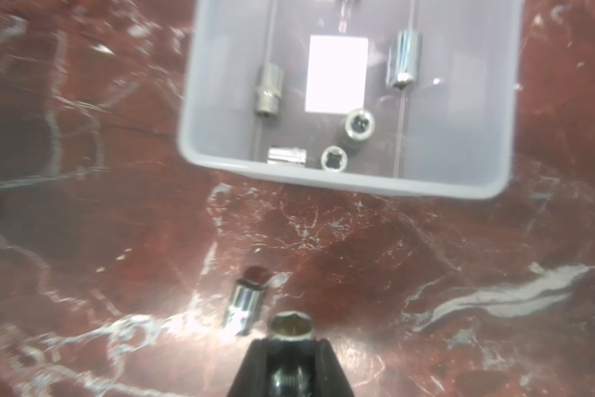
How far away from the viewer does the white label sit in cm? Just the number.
15.7
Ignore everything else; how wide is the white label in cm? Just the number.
3.6
